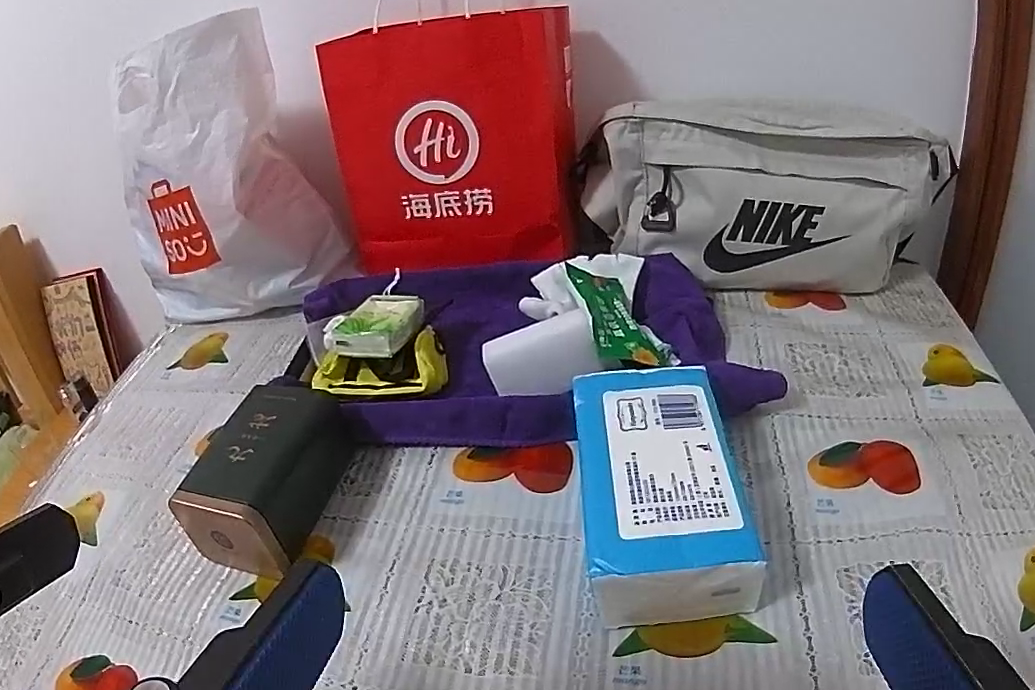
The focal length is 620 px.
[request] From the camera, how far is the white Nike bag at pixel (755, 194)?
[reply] About 54.2 cm
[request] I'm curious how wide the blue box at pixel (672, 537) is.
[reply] About 8.5 cm
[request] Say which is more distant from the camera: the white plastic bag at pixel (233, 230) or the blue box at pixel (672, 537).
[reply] The white plastic bag
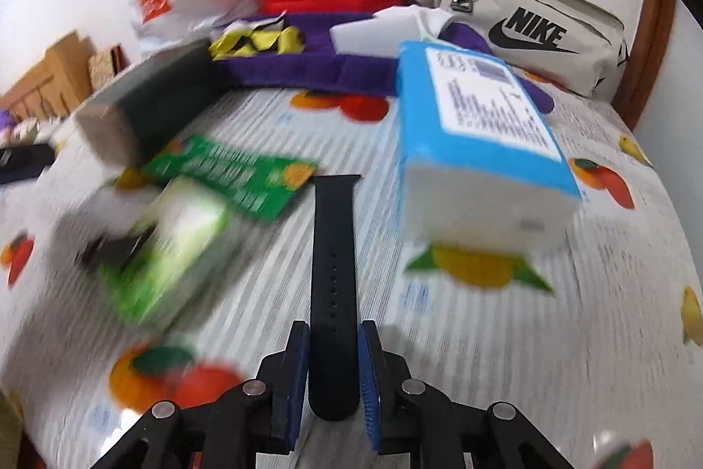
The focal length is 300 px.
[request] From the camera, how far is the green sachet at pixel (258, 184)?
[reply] About 16.8 cm
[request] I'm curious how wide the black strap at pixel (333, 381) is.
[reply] About 2.0 cm
